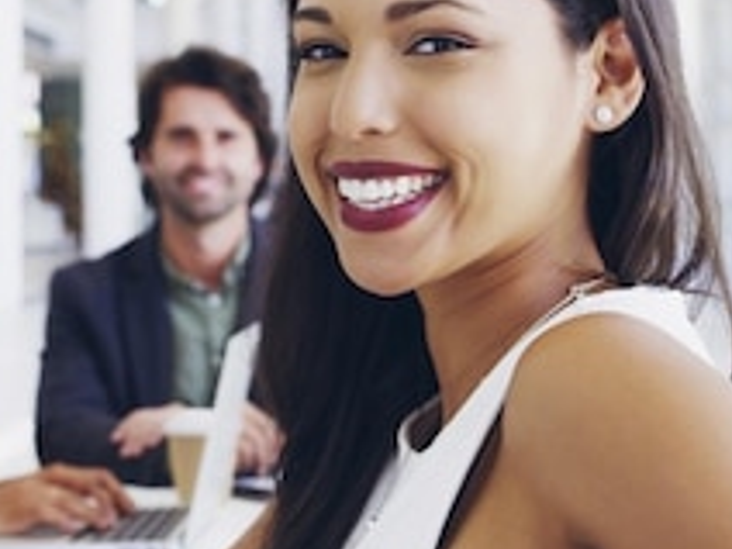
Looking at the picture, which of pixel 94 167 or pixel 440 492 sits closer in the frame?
pixel 440 492

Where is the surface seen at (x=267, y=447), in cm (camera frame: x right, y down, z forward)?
(-16, 28, 296)

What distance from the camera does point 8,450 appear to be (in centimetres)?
699

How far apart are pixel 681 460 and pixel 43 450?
2719mm

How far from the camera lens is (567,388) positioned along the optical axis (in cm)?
96

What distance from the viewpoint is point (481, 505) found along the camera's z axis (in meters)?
1.03

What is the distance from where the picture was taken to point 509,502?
102 cm

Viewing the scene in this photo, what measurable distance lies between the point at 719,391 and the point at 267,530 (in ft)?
1.70

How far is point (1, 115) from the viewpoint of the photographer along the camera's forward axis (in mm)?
14522

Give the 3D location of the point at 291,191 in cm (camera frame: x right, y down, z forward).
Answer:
(-6, -6, 137)

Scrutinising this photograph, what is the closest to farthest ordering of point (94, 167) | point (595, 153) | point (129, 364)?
point (595, 153)
point (129, 364)
point (94, 167)

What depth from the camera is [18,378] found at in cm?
990

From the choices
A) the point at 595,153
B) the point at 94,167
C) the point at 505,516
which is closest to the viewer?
the point at 505,516

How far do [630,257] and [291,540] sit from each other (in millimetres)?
337

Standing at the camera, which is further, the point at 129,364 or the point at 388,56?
the point at 129,364

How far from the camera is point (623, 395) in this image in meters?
0.93

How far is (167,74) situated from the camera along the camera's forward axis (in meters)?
3.81

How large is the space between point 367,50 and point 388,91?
0.03 m

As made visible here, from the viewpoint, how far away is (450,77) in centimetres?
109

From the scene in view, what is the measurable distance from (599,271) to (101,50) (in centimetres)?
1562

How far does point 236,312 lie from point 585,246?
2562mm

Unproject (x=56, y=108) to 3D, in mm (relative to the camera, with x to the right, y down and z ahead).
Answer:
(-5558, -2985, 32695)
